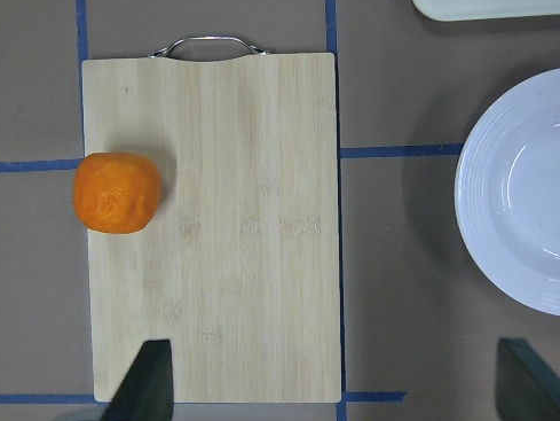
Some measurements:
Measured from the camera, the orange is 442 millimeters away.
Width-wise, the orange comes in at 74 millimeters.
